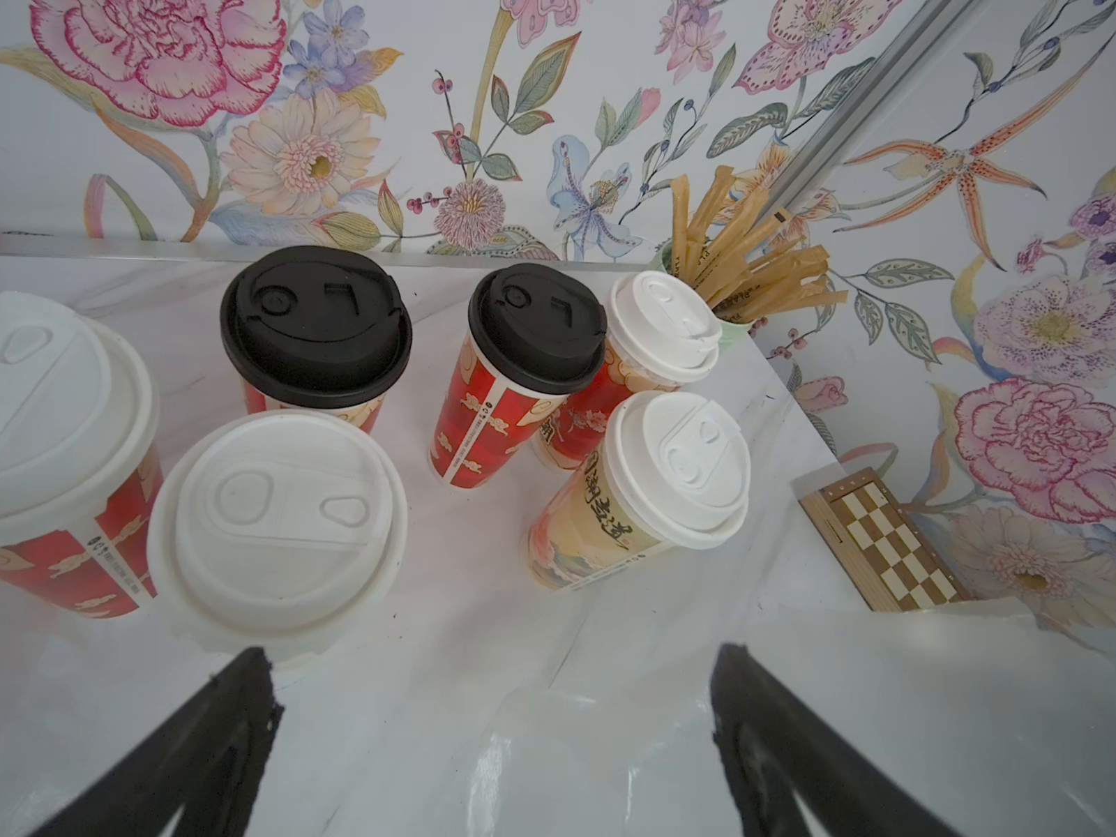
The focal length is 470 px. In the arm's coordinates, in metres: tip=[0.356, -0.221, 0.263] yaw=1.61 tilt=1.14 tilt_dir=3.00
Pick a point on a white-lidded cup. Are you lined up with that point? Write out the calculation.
White-lidded cup: pixel (593, 528)
Spot straight below the gripper: (348, 746)
Error right in the picture ~ 0.114 m
Error up in the picture ~ 0.099 m
Picture right, in the arm's axes = (cos(yaw), sin(yaw)) = (cos(1.61), sin(1.61)) = (-0.039, 0.999)
Picture up, in the arm's axes = (-sin(yaw), cos(yaw)) = (-0.999, -0.039)
Move = error right * picture right + error up * picture up = 0.114 * (-0.039, 0.999) + 0.099 * (-0.999, -0.039) = (-0.103, 0.110) m
Goal = tip + move = (0.356, -0.221) + (-0.103, 0.110) = (0.253, -0.111) m
Distance to move = sqrt((-0.103)**2 + 0.110**2) = 0.151 m
Lined up (within 0.02 m)? 0.151 >= 0.02, so no
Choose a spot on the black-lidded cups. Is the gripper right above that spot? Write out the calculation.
Black-lidded cups: pixel (474, 427)
Spot straight below the gripper: (348, 746)
Error right in the picture ~ 0.042 m
Error up in the picture ~ 0.162 m
Picture right, in the arm's axes = (cos(yaw), sin(yaw)) = (cos(1.61), sin(1.61)) = (-0.039, 0.999)
Picture up, in the arm's axes = (-sin(yaw), cos(yaw)) = (-0.999, -0.039)
Move = error right * picture right + error up * picture up = 0.042 * (-0.039, 0.999) + 0.162 * (-0.999, -0.039) = (-0.163, 0.036) m
Goal = tip + move = (0.356, -0.221) + (-0.163, 0.036) = (0.193, -0.185) m
Distance to move = sqrt((-0.163)**2 + 0.036**2) = 0.167 m
Lined up (within 0.02 m)? 0.167 >= 0.02, so no
